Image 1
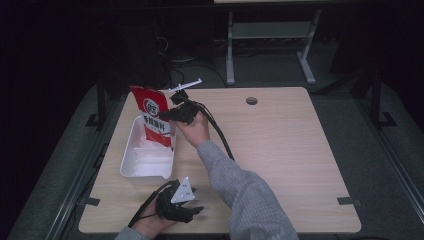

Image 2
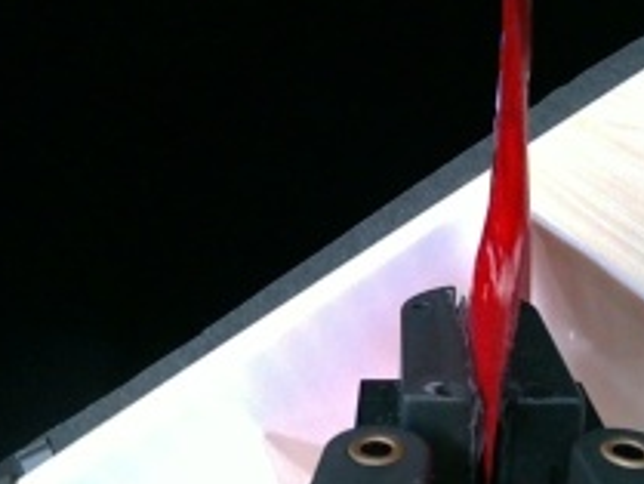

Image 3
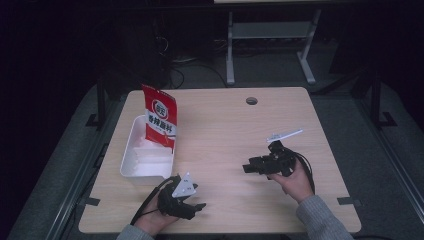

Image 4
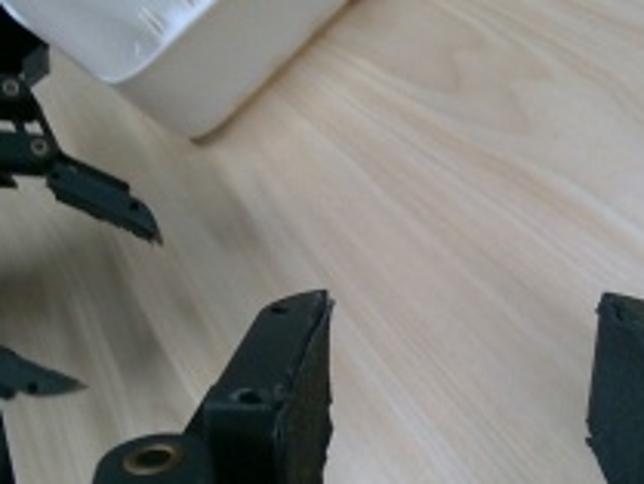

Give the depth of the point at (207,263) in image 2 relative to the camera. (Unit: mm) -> about 1106 millimetres
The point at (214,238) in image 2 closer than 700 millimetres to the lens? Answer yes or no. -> no
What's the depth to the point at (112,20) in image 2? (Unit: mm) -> about 872 millimetres
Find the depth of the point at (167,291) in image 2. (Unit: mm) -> about 1104 millimetres
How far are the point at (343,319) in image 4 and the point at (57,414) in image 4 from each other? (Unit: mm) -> about 140 millimetres
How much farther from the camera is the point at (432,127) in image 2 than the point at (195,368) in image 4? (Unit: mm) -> 882 millimetres
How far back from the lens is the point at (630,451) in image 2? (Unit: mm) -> about 66 millimetres
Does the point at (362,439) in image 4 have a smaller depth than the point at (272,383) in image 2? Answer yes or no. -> yes
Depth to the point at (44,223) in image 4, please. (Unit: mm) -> about 384 millimetres
